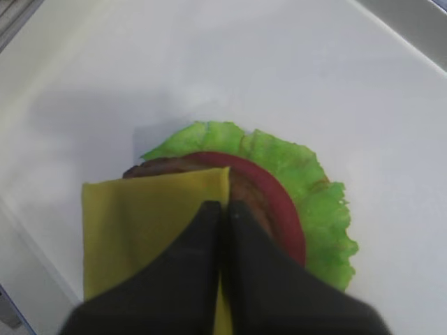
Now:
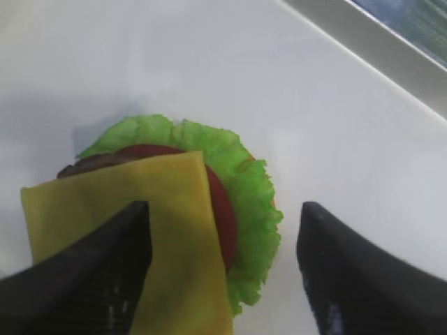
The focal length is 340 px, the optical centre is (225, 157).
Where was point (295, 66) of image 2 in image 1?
[380, 83]
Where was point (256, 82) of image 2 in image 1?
[335, 97]
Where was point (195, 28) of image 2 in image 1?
[274, 35]
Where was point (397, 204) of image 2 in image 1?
out of view
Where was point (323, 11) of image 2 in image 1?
[420, 26]
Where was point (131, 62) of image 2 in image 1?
[203, 65]
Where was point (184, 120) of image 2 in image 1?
[256, 131]
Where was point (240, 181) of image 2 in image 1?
[312, 202]
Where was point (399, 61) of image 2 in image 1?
out of view
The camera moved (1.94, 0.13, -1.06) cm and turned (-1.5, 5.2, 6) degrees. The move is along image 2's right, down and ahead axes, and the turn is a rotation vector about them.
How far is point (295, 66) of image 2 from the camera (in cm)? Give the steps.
In image 1: (380, 83)
Lens distortion: small
With the camera's turn undone = (380, 83) rotated by (1.5, -5.2, -6) degrees = (336, 63)
Parallax in x = 336 − 295 = 41 px
Pixels from centre = 336 − 225 = 111 px
Depth = (focal length × move right − pixels from centre × move ahead) ÷ parallax = (340 × 1.94 − 111 × (-1.06)) ÷ 41 = (659.6 − (-117.66)) ÷ 41 = 777.26 ÷ 41 = 19.0 cm
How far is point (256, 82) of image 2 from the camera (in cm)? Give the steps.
In image 1: (335, 97)
Lens distortion: small
With the camera's turn undone = (335, 97) rotated by (1.5, -5.2, -6) degrees = (295, 80)
Parallax in x = 295 − 256 = 39 px
Pixels from centre = 295 − 225 = 70 px
Depth = (focal length × move right − pixels from centre × move ahead) ÷ parallax = (340 × 1.94 − 70 × (-1.06)) ÷ 39 = (659.6 − (-74.2)) ÷ 39 = 733.8 ÷ 39 = 18.8 cm
